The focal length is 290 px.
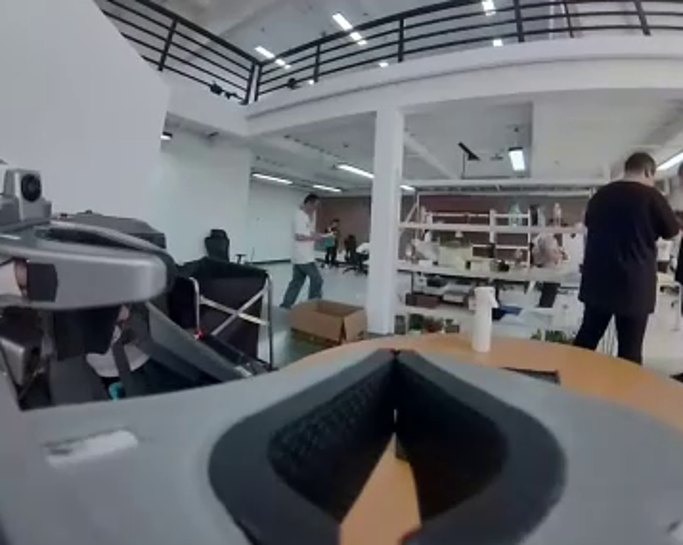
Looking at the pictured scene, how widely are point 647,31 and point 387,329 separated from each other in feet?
12.554

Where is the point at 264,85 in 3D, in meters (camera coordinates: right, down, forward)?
(-1.324, -2.858, 3.954)

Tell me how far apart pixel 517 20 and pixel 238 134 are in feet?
12.257

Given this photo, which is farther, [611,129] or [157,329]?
[611,129]

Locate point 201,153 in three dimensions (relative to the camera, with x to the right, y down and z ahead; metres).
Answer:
(-2.457, -1.901, 4.564)

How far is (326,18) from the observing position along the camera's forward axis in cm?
470.7

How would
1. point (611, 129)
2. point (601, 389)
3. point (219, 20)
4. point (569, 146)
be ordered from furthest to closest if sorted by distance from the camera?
point (219, 20) > point (569, 146) > point (611, 129) > point (601, 389)

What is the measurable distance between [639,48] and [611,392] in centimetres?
265.7

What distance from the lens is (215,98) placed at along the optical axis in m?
3.343

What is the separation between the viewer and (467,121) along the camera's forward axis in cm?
300.2

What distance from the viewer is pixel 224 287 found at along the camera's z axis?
1.504 metres

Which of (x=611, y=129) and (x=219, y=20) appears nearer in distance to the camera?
(x=611, y=129)

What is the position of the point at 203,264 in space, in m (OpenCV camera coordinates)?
(-0.998, -0.028, 2.087)

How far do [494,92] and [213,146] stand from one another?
459.1cm

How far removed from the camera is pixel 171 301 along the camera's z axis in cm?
143.2

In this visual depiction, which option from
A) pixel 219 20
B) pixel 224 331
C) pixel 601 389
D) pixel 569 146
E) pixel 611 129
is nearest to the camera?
pixel 601 389

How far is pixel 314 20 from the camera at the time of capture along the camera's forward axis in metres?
4.792

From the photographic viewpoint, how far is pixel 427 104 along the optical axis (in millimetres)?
2279

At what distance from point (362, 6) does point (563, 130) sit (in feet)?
15.328

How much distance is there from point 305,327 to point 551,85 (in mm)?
3036

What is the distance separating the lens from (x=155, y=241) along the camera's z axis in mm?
1176

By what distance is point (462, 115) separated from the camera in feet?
9.495
